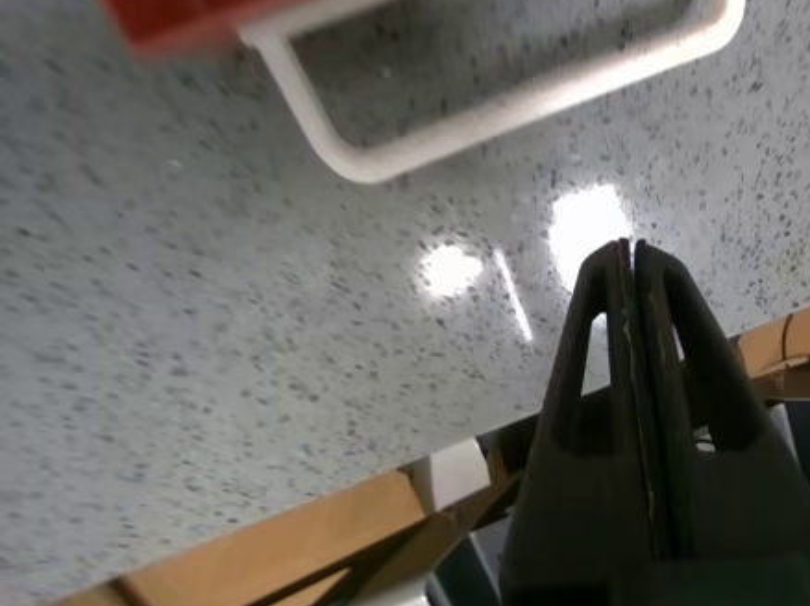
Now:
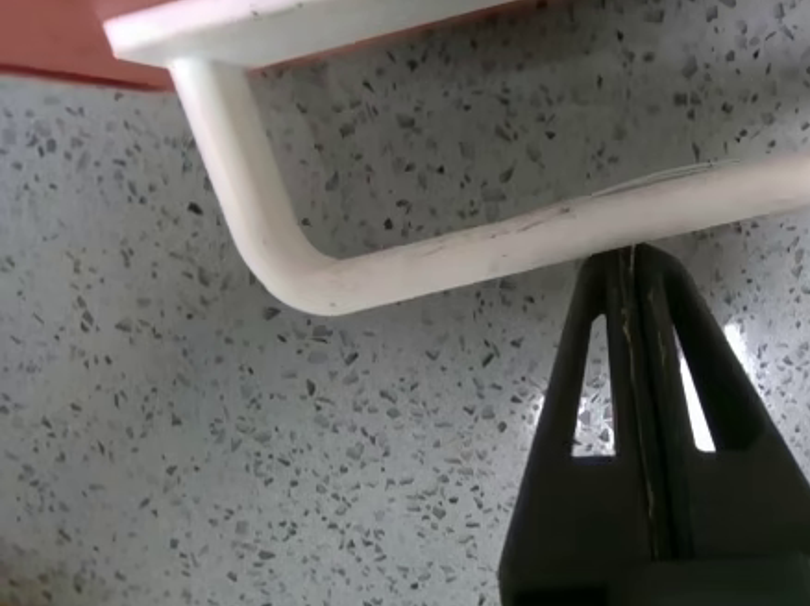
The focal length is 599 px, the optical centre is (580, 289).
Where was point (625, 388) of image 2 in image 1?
on the gripper
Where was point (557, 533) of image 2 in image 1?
on the gripper
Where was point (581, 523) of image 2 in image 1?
on the gripper
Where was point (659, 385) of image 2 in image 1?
on the gripper
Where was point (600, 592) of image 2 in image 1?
on the gripper
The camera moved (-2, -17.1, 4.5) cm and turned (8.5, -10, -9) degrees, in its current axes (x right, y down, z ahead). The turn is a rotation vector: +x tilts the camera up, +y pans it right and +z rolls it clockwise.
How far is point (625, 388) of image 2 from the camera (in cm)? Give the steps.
Match in image 1: it moves with the camera, so can't triangulate
Estimated depth ≈ 9.1 cm
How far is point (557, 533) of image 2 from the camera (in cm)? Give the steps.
Match in image 1: it moves with the camera, so can't triangulate
Estimated depth ≈ 7.0 cm
